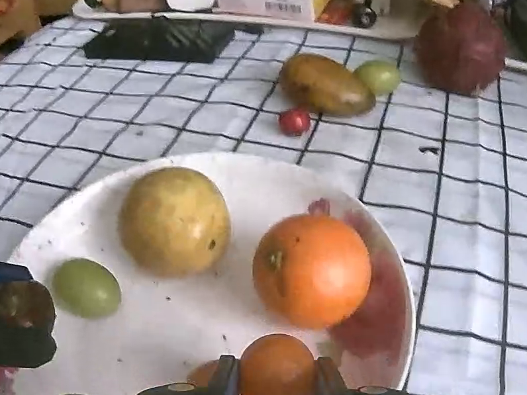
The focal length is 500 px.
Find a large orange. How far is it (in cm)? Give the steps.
Position in the image: (312, 270)
Endpoints: (263, 237), (362, 303)
Size in pixels = √((362 - 263)² + (303 - 237)²) = 119 px
Actual size ≈ 5.1 cm
Distance from the camera = focal length × actual size / size in pixels = 500 × 5.1 / 119 = 21.4 cm
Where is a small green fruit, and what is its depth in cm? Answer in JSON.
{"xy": [378, 77], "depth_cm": 36.4}
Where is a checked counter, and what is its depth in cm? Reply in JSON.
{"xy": [480, 186], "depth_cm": 30.3}
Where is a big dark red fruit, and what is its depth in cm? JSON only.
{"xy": [461, 47], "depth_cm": 34.0}
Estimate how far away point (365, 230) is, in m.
0.243
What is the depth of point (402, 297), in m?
0.212
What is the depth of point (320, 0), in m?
0.461
